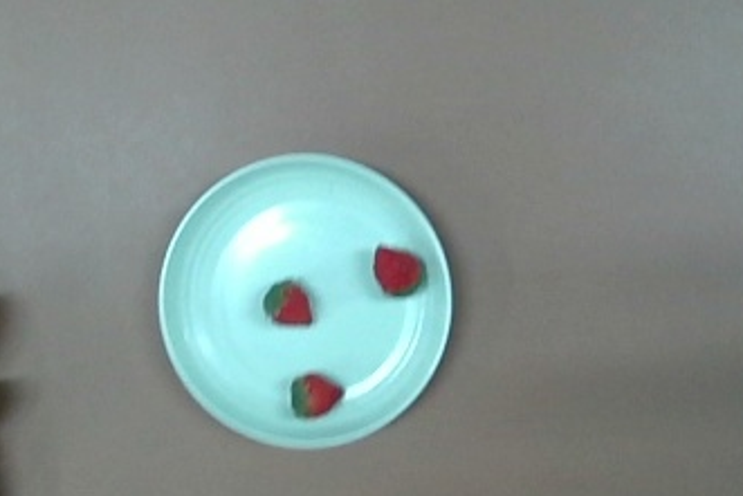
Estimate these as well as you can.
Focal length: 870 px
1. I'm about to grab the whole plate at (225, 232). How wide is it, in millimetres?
202 mm or so.
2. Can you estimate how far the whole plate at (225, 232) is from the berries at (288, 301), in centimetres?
Close to 6.8 cm.
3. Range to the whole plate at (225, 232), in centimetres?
Close to 60.3 cm.
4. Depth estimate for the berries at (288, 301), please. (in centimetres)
The depth is 58.5 cm.
